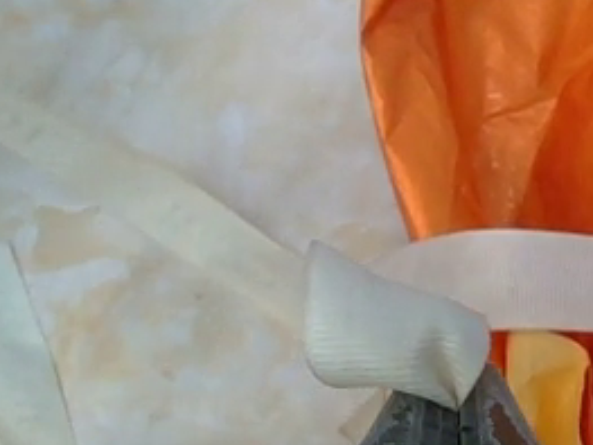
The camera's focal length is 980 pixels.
Operator: Depth of the spot at pixel (463, 163) from the viewer?
1. 14.4 inches
2. 10.1 inches
Robot: 2
Operator: Using depth, how far is the spot at pixel (463, 163) from the spot at pixel (244, 23)?
1. 2.8 inches
2. 4.6 inches
3. 7.4 inches
Robot: 3
Operator: How far does the spot at pixel (492, 272) lie from the point of view of this shot?
1. 12.8 inches
2. 3.2 inches
3. 8.1 inches
4. 5.1 inches
Robot: 3
